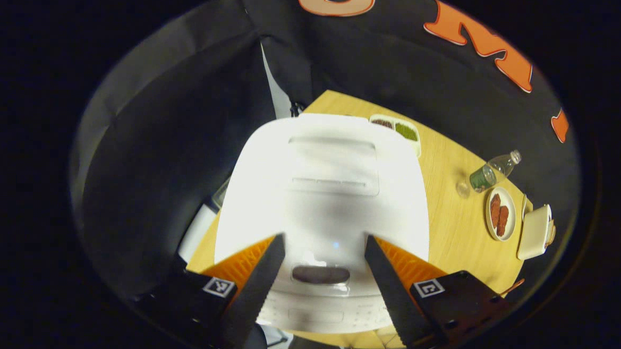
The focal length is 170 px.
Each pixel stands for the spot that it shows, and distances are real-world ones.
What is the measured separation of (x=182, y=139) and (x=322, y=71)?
615 mm

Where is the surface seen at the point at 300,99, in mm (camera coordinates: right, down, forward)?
(-62, -473, 863)

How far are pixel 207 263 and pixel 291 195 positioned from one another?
0.300 meters

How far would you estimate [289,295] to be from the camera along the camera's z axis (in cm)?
13.1

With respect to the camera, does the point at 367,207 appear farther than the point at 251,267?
Yes

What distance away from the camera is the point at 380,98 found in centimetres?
51.6

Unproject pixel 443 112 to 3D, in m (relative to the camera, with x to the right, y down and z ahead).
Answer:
(0.428, -0.236, 0.392)

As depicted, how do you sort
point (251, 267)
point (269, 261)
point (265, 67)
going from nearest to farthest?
1. point (251, 267)
2. point (269, 261)
3. point (265, 67)

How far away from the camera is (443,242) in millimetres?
286

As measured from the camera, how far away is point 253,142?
212mm

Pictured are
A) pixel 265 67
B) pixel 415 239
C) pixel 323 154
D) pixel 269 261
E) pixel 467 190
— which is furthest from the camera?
pixel 265 67

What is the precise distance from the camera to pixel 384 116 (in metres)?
0.489

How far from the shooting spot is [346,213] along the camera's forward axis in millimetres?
168

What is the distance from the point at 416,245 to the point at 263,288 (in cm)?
15.7

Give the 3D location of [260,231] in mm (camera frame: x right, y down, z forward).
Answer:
(-52, 65, 160)

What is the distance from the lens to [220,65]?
0.440 meters

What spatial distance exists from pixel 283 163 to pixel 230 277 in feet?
0.490

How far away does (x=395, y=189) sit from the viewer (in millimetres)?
177

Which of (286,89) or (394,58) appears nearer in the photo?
(394,58)

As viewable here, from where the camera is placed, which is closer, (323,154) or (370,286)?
(370,286)

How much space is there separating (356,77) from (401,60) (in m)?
0.193

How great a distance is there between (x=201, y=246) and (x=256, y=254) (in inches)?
11.44

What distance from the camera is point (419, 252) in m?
0.137
